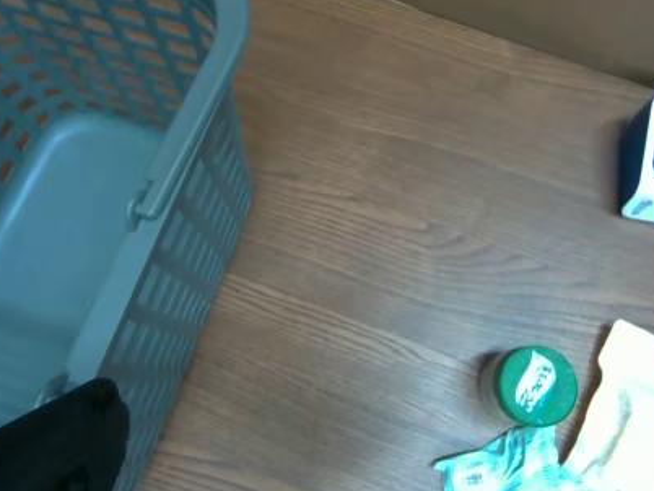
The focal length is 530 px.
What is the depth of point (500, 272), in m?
0.549
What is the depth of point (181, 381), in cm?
49.5
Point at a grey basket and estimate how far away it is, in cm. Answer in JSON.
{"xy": [61, 192], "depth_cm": 53.0}
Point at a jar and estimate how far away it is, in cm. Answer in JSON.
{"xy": [527, 379], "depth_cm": 43.5}
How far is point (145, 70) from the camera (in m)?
0.435
